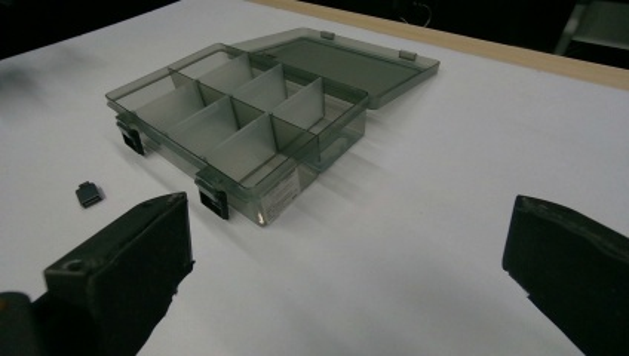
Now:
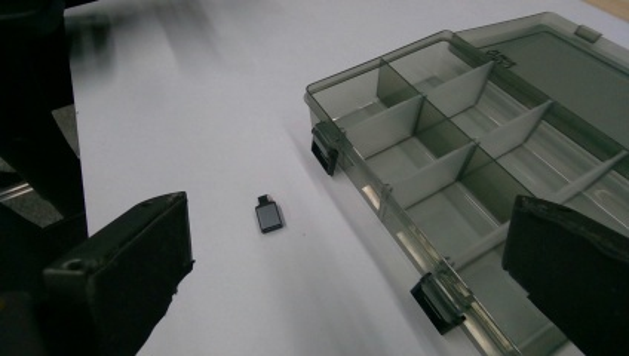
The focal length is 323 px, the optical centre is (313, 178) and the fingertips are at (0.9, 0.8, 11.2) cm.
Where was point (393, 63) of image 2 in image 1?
[182, 70]
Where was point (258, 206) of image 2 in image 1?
[79, 189]
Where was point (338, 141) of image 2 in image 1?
[134, 122]
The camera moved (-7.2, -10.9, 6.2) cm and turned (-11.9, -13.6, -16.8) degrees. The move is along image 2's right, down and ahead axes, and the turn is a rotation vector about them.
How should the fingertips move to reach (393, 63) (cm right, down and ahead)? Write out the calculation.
Same point in image 1: (182, 70)
Lens distortion: small
Corrected for the turn = (182, 70) rotated by (11.9, 13.6, 16.8) degrees = (303, -27)
Parallax in x = 303 - 393 = -90 px
Pixels from centre = 303 - 313 = -10 px
Depth = (focal length * move right - pixels from centre * move ahead) / parallax = (323 * (-7.2) - (-10) * 6.2) / (-90) = (-2325.6 - (-62)) / (-90) = -2263.6 / (-90) = 25.2 cm
Right of the camera = (x - centre x) * depth / focal length = (393 - 313) * 25.2 / 323 = 6.2 cm
Down from the camera = (y - centre y) * depth / focal length = (63 - 178) * 25.2 / 323 = -9.0 cm
From the fingertips = (right, down, depth) - fingertips = (6.2, -9.0, 25.2) - (0.9, 0.8, 11.2) = (5.3, -9.8, 14.0) cm
Would the fingertips close on that exact spot? no
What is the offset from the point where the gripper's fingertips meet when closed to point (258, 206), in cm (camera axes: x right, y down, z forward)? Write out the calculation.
Same point in image 1: (79, 189)
Lens distortion: small
Corrected for the turn = (79, 189) rotated by (11.9, 13.6, 16.8) degrees = (189, 73)
Parallax in y = 73 - 206 = -133 px
Pixels from centre = 73 - 178 = -105 px
Depth = (focal length * move down - pixels from centre * move ahead) / parallax = (323 * (-10.9) - (-105) * 6.2) / (-133) = (-3520.7 - (-651)) / (-133) = -2869.7 / (-133) = 21.6 cm
Right of the camera = (x - centre x) * depth / focal length = (258 - 313) * 21.6 / 323 = -3.7 cm
Down from the camera = (y - centre y) * depth / focal length = (206 - 178) * 21.6 / 323 = 1.9 cm
From the fingertips = (right, down, depth) - fingertips = (-3.7, 1.9, 21.6) - (0.9, 0.8, 11.2) = (-4.6, 1.1, 10.4) cm
Would the fingertips close on that exact spot? no
